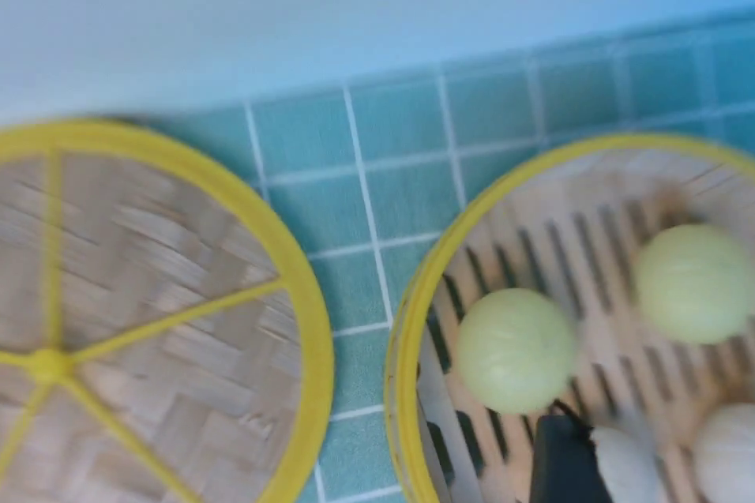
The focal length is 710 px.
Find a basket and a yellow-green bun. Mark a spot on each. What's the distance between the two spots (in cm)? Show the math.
Basket: pixel (550, 235), depth ≈ 33.8 cm
Yellow-green bun: pixel (693, 263), depth ≈ 31.1 cm
Offset in the image plane ≈ 5.9 cm
Depth offset = 33.8 - 31.1 = 2.7 cm
Straight-line distance = sqrt(offset in the image plane^2 + depth offset^2) = sqrt(5.9^2 + 2.7^2) = 6.5 cm
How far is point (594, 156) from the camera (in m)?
0.33
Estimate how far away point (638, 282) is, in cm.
32.7
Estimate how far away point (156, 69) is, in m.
0.31
